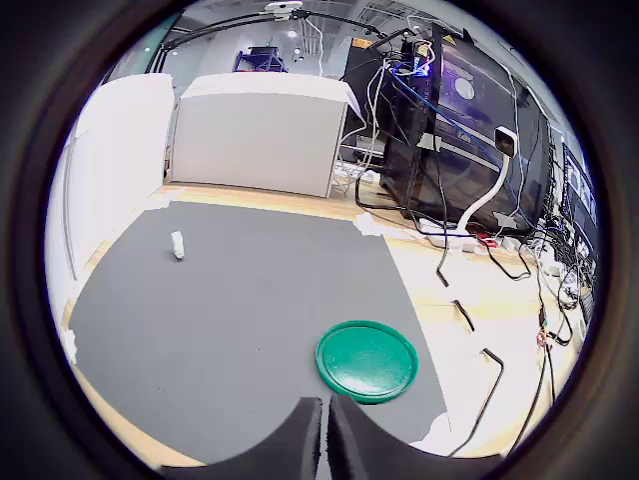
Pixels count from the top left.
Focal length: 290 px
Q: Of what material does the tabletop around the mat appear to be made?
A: Light-coloured wood
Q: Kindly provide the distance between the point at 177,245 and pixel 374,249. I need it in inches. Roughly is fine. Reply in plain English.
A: The distance is about 10 inches.
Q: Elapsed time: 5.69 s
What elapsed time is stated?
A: The stated elapsed time is 5.69 s.
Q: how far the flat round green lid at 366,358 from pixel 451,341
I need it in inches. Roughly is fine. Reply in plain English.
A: They're about 4 inches apart.
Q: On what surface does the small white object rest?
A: On the grey mat
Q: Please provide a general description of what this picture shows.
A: The picture shows a wide-angle view of a workspace with a grey mat on which a round green object and a small white object rest, with white panels, cables and electronic equipment around it.
